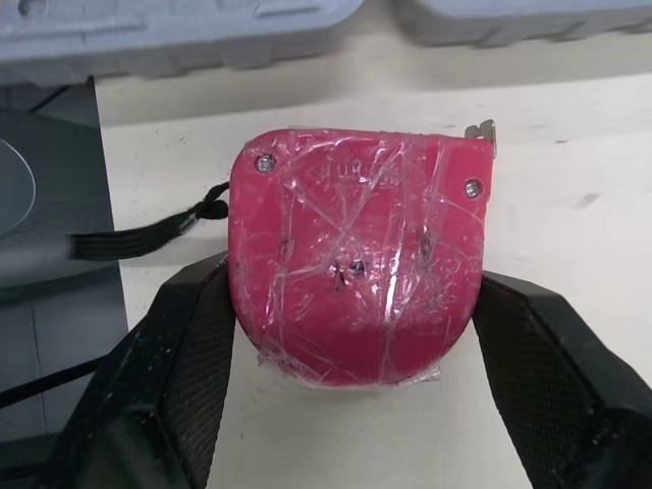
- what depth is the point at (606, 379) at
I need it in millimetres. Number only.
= 60
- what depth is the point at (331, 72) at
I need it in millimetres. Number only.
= 117
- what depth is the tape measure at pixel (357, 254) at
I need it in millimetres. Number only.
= 85
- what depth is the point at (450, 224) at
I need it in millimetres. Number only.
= 87
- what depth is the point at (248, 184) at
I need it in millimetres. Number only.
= 85
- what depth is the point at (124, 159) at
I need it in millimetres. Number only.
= 113
